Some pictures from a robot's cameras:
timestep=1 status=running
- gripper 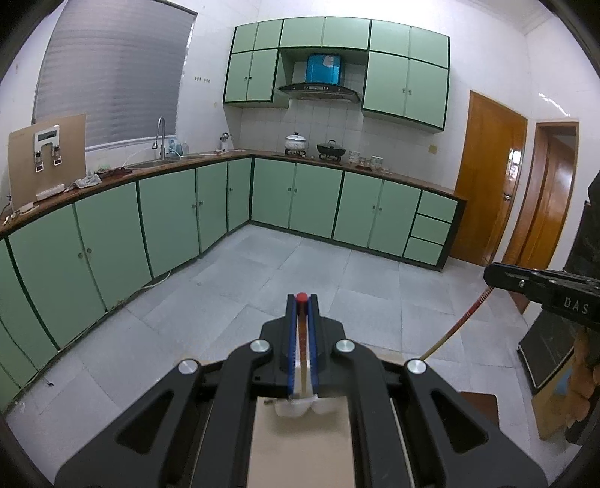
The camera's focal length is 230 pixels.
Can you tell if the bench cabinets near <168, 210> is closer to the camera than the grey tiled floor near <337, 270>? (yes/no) Yes
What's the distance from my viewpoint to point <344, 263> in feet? 7 feet
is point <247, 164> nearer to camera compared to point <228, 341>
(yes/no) No
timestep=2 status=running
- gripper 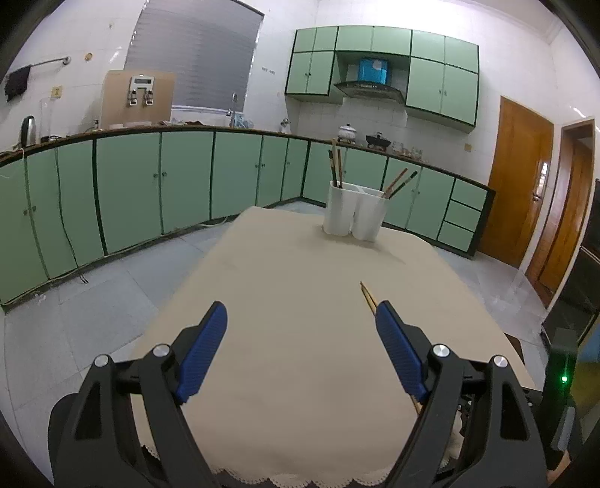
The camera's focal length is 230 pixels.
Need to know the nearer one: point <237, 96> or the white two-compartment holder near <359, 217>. The white two-compartment holder near <359, 217>
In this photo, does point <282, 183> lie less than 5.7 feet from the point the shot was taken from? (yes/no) No
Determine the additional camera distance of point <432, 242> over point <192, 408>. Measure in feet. 7 feet
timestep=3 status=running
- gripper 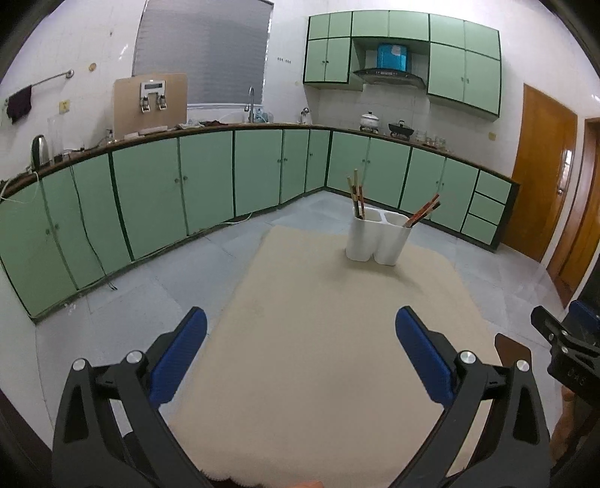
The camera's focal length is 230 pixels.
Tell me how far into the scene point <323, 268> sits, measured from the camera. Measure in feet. 2 feet
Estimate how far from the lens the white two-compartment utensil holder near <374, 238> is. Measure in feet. 2 feet
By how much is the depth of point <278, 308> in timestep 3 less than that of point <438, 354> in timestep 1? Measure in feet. 2 feet
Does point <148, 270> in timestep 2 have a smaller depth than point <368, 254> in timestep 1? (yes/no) Yes
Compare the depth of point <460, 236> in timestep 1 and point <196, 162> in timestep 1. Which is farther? Point <460, 236> in timestep 1
